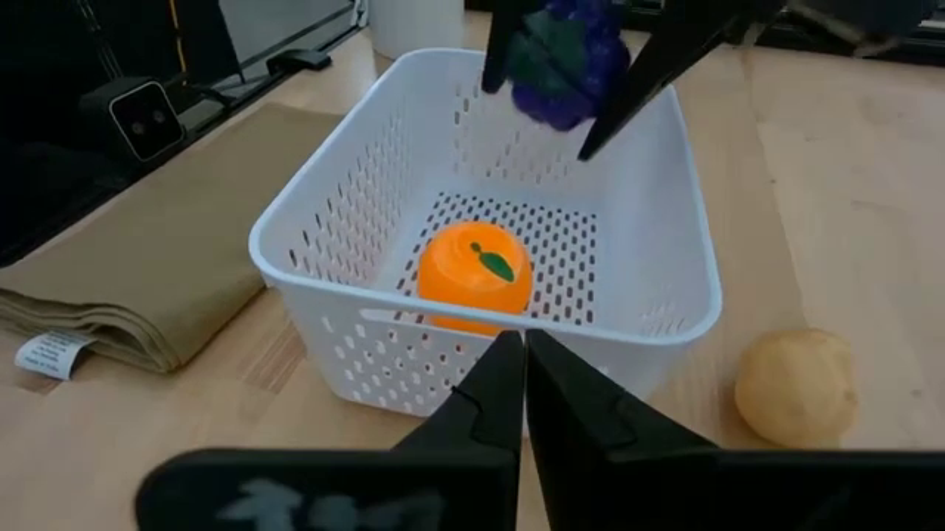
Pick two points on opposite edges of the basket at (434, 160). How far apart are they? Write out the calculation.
Physical size ≈ 15.2 cm
Edge pixels: (250, 248), (703, 208)
Size in the image = √((703 - 250)² + (248 - 208)²) = 455 px
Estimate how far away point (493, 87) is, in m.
0.209
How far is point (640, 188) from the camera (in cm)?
25.5
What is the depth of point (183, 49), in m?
2.009
